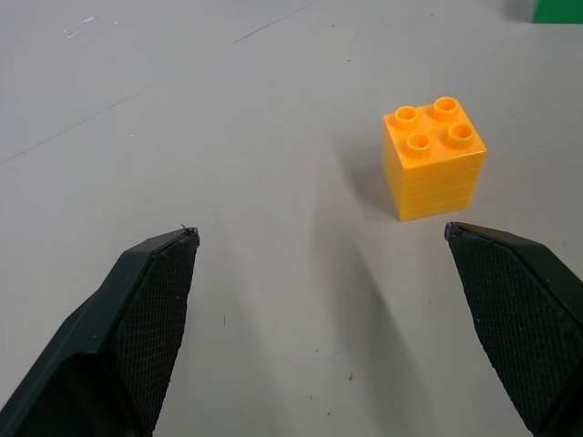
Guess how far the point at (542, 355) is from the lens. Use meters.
0.063 m
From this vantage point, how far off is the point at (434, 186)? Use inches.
5.4 in
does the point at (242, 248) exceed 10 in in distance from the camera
no
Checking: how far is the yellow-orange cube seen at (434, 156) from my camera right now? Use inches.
5.1 in
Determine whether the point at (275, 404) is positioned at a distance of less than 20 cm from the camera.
yes
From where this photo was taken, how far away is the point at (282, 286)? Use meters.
0.145 m
